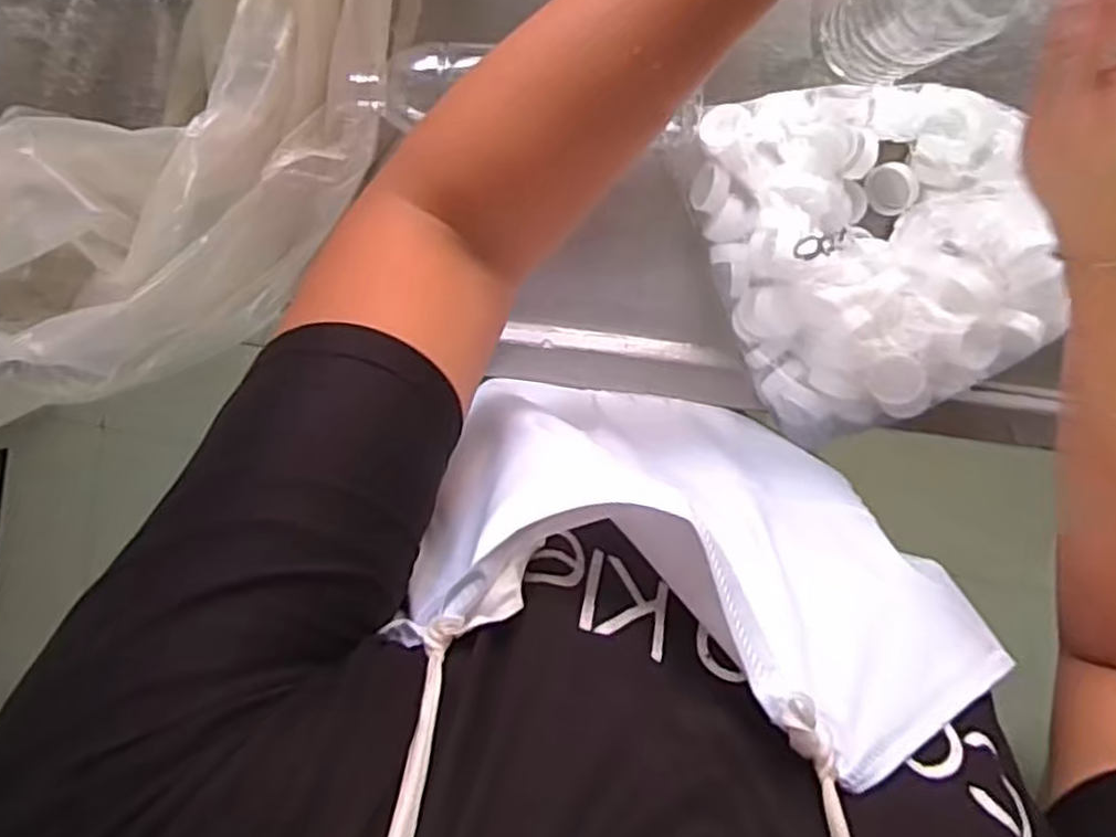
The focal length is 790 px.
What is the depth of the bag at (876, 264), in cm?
47.3
